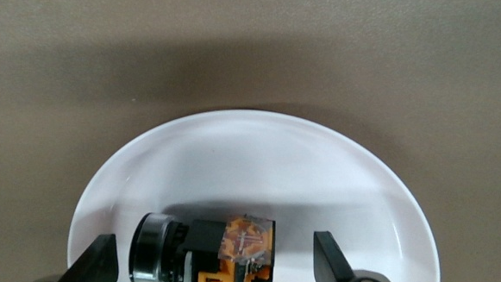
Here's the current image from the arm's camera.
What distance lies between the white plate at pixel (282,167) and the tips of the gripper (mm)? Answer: 48
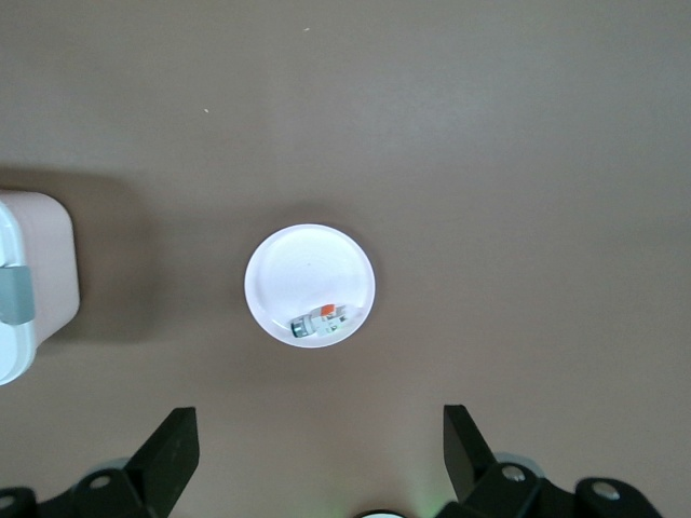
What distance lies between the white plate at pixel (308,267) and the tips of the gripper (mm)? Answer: 442
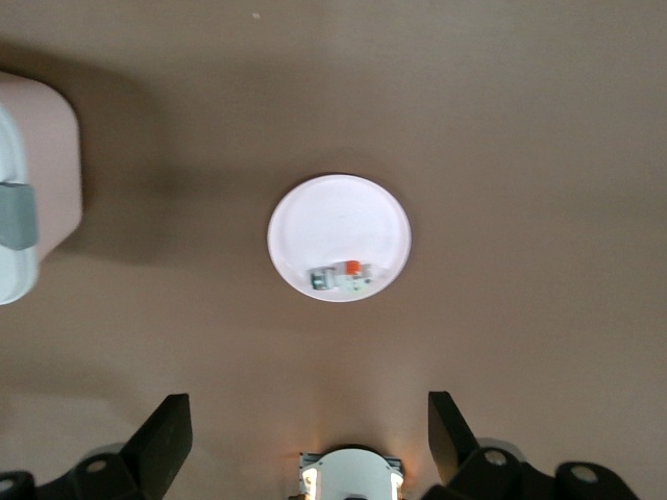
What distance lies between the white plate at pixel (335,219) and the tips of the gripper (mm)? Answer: 379
